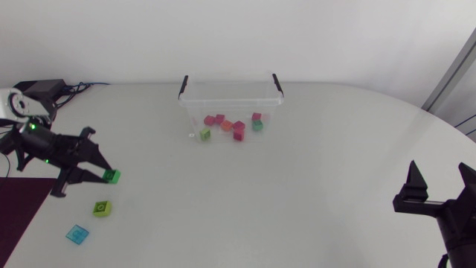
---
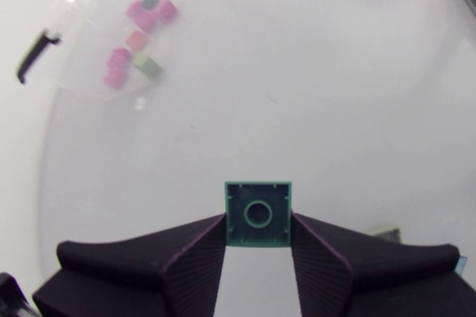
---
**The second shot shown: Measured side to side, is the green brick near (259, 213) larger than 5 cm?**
no

